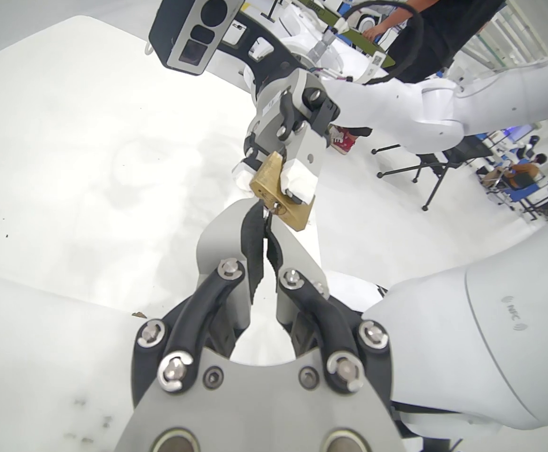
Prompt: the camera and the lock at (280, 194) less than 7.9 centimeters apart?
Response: No

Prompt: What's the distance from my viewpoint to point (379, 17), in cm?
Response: 193.9

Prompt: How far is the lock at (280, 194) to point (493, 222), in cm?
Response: 523.8

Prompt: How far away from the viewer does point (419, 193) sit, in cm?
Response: 268.9

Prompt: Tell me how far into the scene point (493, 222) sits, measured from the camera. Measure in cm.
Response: 375.7

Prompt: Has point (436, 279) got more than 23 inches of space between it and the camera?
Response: No

